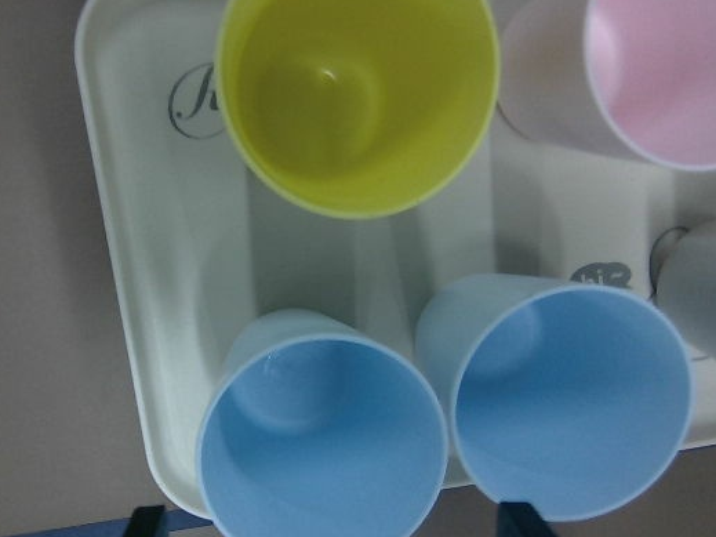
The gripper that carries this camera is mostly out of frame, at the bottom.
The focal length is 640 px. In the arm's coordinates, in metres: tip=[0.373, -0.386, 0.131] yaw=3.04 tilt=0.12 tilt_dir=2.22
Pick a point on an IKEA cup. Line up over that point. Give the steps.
IKEA cup: pixel (322, 457)
Spot straight below the gripper: (287, 379)
Error right in the picture ≈ 0.010 m
Error up in the picture ≈ -0.023 m
Picture right, in the arm's axes = (cos(yaw), sin(yaw)) = (cos(3.04), sin(3.04)) = (-0.995, 0.101)
Picture up, in the arm's axes = (-sin(yaw), cos(yaw)) = (-0.101, -0.995)
Move = error right × picture right + error up × picture up = 0.010 × (-0.995, 0.101) + (-0.023) × (-0.101, -0.995) = (-0.008, 0.024) m
New position = tip + move = (0.373, -0.386) + (-0.008, 0.024) = (0.365, -0.362) m
Distance to move = √((-0.008)² + 0.024²) = 0.025 m
Lined up already (within 0.02 m)? 0.025 ≥ 0.02, so no
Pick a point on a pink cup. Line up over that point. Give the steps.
Pink cup: pixel (655, 61)
Spot straight below the gripper: (287, 379)
Error right in the picture ≈ 0.139 m
Error up in the picture ≈ 0.128 m
Picture right, in the arm's axes = (cos(yaw), sin(yaw)) = (cos(3.04), sin(3.04)) = (-0.995, 0.101)
Picture up, in the arm's axes = (-sin(yaw), cos(yaw)) = (-0.101, -0.995)
Move = error right × picture right + error up × picture up = 0.139 × (-0.995, 0.101) + 0.128 × (-0.101, -0.995) = (-0.151, -0.113) m
New position = tip + move = (0.373, -0.386) + (-0.151, -0.113) = (0.222, -0.499) m
Distance to move = √((-0.151)² + (-0.113)²) = 0.189 m
Lined up already (within 0.02 m)? 0.189 ≥ 0.02, so no
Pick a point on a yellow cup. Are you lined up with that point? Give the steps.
Yellow cup: pixel (358, 80)
Spot straight below the gripper: (287, 379)
Error right in the picture ≈ 0.027 m
Error up in the picture ≈ 0.122 m
Picture right, in the arm's axes = (cos(yaw), sin(yaw)) = (cos(3.04), sin(3.04)) = (-0.995, 0.101)
Picture up, in the arm's axes = (-sin(yaw), cos(yaw)) = (-0.101, -0.995)
Move = error right × picture right + error up × picture up = 0.027 × (-0.995, 0.101) + 0.122 × (-0.101, -0.995) = (-0.039, -0.119) m
New position = tip + move = (0.373, -0.386) + (-0.039, -0.119) = (0.334, -0.505) m
Distance to move = √((-0.039)² + (-0.119)²) = 0.125 m
Lined up (within 0.02 m)? 0.125 ≥ 0.02, so no
